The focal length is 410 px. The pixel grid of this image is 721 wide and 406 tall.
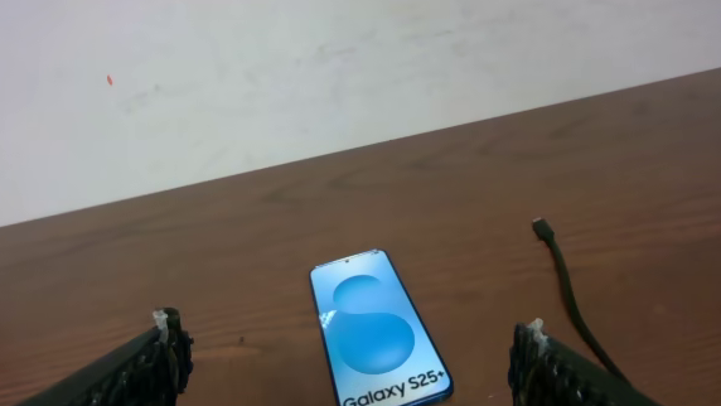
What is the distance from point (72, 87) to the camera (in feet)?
1.680

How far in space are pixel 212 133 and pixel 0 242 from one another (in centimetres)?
32.3

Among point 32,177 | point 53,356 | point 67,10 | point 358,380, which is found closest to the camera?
point 358,380

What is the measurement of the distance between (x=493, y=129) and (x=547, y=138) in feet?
0.258

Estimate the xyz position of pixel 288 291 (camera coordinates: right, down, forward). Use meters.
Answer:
(-0.066, 0.080, 0.369)

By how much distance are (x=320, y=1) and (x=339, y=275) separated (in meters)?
0.356

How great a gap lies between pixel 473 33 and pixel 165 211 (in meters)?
0.486

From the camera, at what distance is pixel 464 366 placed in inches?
10.88

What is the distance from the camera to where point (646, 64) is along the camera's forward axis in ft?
2.100

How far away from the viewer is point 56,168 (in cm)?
55.4

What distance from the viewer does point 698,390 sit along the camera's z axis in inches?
9.46

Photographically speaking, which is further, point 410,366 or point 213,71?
point 213,71

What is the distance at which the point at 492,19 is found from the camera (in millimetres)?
566

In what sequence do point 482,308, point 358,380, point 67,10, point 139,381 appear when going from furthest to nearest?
1. point 67,10
2. point 482,308
3. point 358,380
4. point 139,381

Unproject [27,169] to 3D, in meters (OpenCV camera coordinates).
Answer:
(-0.459, -0.046, 0.548)

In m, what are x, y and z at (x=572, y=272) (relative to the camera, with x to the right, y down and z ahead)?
(0.173, 0.057, 0.334)

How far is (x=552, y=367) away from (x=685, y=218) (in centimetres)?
38.4

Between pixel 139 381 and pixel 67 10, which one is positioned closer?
pixel 139 381

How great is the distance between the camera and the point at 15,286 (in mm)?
445

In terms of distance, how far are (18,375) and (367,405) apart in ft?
0.986

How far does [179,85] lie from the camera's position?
53.3 centimetres

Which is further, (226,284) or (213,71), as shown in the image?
(213,71)

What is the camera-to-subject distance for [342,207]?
1.579 feet
